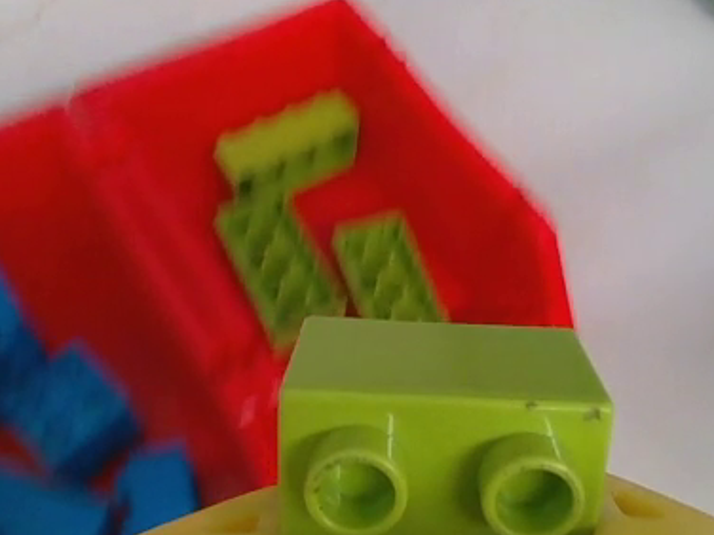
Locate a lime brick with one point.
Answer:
(445, 429)

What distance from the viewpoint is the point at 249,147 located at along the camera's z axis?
0.329 metres

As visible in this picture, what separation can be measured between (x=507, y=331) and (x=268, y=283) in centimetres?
23.2

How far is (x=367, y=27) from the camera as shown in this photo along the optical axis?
1.004ft

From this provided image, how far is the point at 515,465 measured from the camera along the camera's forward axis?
68 millimetres

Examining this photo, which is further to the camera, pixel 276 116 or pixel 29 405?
pixel 276 116

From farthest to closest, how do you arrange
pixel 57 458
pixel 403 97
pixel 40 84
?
pixel 40 84 → pixel 403 97 → pixel 57 458

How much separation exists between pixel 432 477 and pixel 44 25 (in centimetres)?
39.7

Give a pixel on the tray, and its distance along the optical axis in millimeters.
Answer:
(483, 202), 285 millimeters

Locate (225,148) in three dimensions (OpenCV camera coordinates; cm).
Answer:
(-5.7, -5.2, 32.8)

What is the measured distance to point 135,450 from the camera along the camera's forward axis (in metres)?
0.290

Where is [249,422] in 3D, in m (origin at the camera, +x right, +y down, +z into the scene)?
(-0.032, 0.047, 0.231)

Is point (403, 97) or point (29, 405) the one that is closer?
point (29, 405)

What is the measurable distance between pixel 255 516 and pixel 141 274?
180 millimetres

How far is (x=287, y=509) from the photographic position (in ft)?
0.243

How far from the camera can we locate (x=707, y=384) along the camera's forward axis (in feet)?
1.071

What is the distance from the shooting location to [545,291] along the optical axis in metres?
0.276

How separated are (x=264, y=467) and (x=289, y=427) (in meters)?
0.174

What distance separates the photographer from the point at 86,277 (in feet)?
1.065
